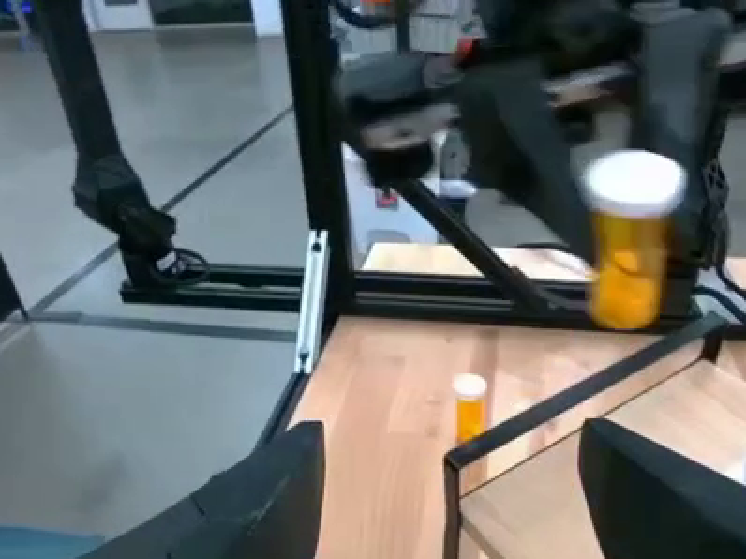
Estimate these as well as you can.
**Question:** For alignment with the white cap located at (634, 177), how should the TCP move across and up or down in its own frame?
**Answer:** 2.5 inches to the right, 1.5 inches up

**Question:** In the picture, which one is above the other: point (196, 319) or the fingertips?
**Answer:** point (196, 319)

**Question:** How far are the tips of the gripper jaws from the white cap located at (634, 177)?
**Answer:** 4.7 inches

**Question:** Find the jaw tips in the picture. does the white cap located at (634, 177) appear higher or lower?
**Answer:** higher

